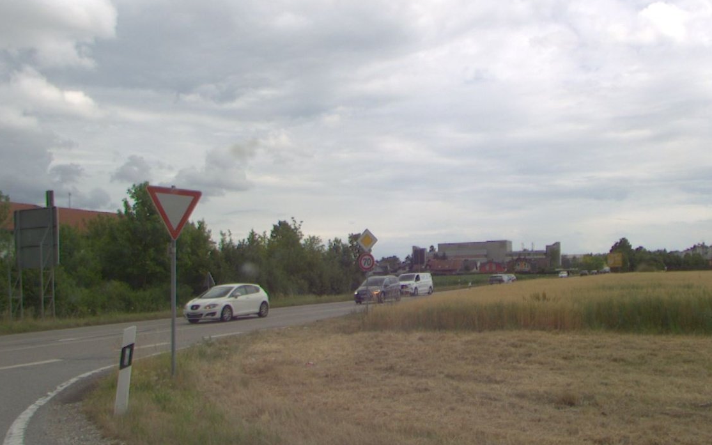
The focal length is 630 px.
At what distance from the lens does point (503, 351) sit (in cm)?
1184

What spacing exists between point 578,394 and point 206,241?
43.8 meters

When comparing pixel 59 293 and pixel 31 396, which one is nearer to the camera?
pixel 31 396

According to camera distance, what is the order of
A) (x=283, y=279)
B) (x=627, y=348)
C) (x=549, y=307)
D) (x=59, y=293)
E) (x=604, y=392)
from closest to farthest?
(x=604, y=392) → (x=627, y=348) → (x=549, y=307) → (x=59, y=293) → (x=283, y=279)

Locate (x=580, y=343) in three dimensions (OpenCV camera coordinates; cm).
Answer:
(483, 249, 1305)

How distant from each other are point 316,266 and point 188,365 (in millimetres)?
50105

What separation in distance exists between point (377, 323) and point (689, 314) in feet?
27.5

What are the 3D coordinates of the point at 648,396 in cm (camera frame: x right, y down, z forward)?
(369, 210, 753)

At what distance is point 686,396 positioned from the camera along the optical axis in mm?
7766

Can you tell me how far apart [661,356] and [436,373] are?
4757 millimetres

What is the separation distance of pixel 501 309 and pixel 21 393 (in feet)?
38.2

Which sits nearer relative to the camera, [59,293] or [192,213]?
[192,213]

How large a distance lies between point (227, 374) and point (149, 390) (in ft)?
7.40

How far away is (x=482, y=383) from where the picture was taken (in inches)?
355

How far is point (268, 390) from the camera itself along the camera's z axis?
28.4 ft

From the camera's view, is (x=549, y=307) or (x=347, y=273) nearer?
(x=549, y=307)

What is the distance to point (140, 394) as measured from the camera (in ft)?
25.4

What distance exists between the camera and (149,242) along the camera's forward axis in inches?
1713

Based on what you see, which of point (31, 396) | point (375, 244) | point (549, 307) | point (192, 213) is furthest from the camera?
point (375, 244)

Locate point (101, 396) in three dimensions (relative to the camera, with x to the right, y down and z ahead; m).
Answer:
(-3.24, 2.14, 8.10)

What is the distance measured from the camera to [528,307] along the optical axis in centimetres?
1624

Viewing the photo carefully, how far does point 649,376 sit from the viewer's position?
30.8 ft

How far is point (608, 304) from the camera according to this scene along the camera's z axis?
16.1 metres
